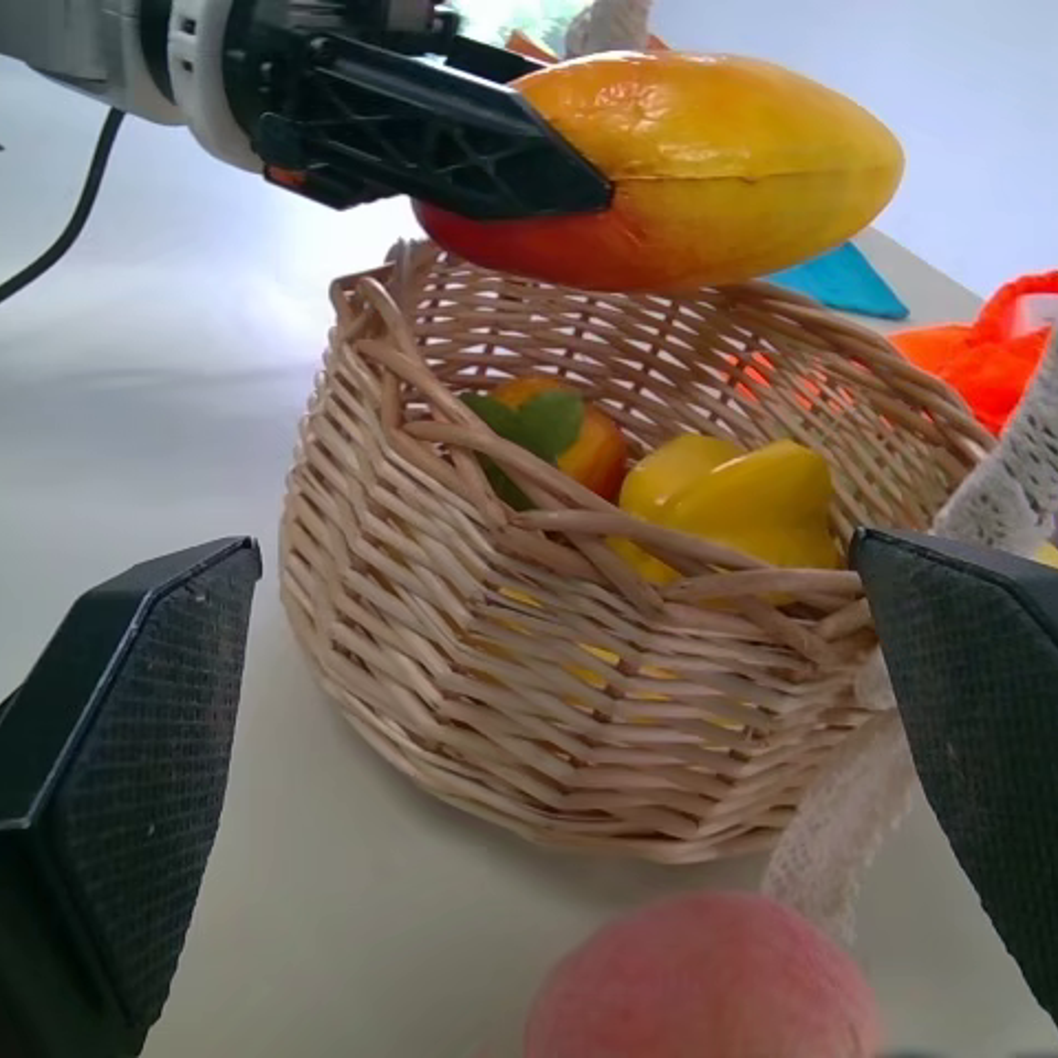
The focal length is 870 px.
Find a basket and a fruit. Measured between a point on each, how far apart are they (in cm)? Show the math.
Basket: pixel (602, 710), depth: about 18.9 cm
Fruit: pixel (743, 166), depth: about 18.8 cm
Offset in the image plane: about 12.2 cm
Depth offset = 18.9 - 18.8 = 0.1 cm
Straight-line distance = sqrt(offset in the image plane^2 + depth offset^2) = sqrt(12.2^2 + 0.1^2) = 12.2 cm
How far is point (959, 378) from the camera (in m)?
0.381
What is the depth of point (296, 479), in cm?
23.6
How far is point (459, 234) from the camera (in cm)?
21.0
